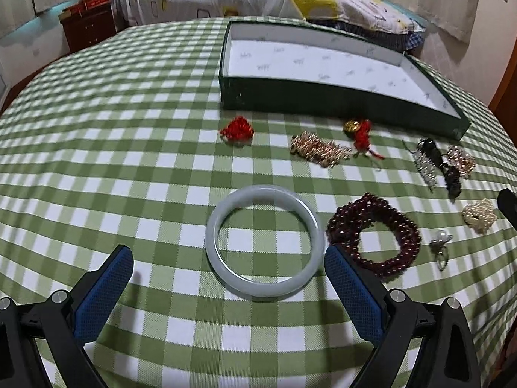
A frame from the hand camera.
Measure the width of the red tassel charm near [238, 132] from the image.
2.2 cm.
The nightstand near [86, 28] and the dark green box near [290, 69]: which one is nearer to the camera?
The dark green box.
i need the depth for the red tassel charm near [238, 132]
17.6 cm.
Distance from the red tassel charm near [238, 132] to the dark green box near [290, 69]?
15.1 cm.
